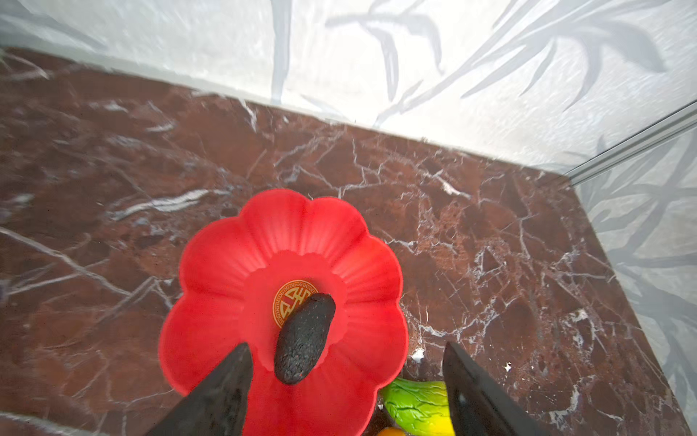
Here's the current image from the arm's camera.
### Please provide the x, y, z coordinates, in inches, of the dark avocado in a frame centered at the closed fingertips of the gripper and aligned with the camera (x right, y up, z forward).
-1.7, -2.4, 6.1

